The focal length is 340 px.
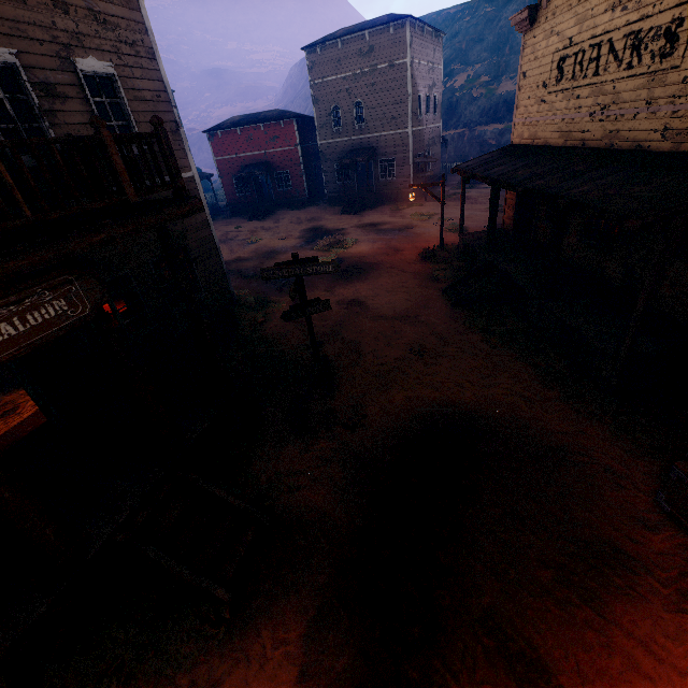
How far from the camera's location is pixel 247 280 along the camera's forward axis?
16.8 m

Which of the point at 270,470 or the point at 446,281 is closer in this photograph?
the point at 270,470

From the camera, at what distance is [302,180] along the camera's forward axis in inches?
1208

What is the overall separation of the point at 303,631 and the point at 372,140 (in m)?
29.6

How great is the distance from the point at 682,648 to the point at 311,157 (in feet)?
120

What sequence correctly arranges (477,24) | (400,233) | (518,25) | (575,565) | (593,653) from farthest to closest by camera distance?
(477,24)
(400,233)
(518,25)
(575,565)
(593,653)

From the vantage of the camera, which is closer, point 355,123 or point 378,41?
point 378,41

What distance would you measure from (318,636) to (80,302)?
511 centimetres

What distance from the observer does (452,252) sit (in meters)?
16.0

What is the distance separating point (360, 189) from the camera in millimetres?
30562

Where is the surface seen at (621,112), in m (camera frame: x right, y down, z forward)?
(6.67, -5.56, 8.26)

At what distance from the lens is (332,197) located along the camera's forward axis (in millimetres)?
30719

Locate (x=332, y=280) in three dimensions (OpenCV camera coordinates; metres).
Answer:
(-0.50, -2.84, 15.30)

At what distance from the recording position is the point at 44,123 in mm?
6348

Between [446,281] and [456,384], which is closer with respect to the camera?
[456,384]

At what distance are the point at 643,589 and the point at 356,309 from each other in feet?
32.2

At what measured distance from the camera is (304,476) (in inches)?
257

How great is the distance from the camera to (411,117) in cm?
2459

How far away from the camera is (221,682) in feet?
13.6

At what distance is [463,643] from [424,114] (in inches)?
1239

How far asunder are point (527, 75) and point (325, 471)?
48.0 feet

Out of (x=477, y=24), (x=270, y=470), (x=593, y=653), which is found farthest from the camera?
(x=477, y=24)

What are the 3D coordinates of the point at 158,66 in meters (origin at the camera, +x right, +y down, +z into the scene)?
(-4.59, -6.87, 8.51)
